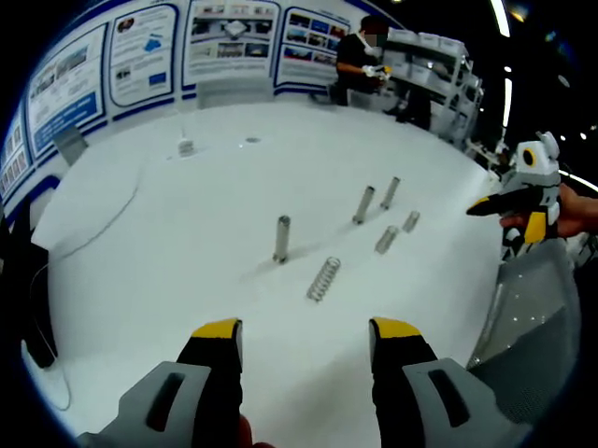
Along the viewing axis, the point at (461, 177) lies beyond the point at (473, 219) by 223 mm.
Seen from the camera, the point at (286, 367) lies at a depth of 135 mm.
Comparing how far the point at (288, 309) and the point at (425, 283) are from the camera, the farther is the point at (425, 283).
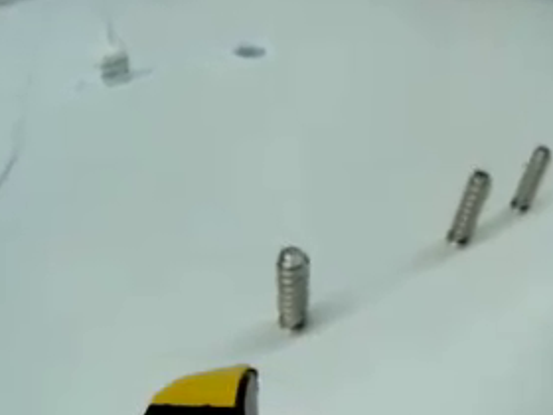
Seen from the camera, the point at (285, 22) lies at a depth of 580 mm.
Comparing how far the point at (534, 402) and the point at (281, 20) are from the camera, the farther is the point at (281, 20).
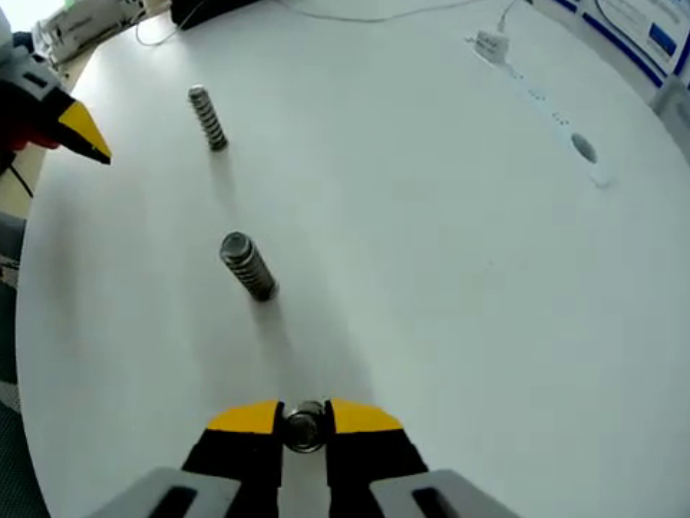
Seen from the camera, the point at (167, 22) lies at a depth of 374 mm.
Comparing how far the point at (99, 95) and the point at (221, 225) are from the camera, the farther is the point at (99, 95).
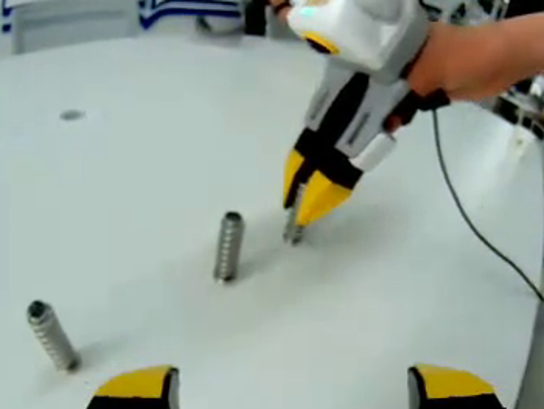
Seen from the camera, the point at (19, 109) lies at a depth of 393 mm.
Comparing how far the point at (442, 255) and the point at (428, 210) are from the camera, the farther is the point at (428, 210).
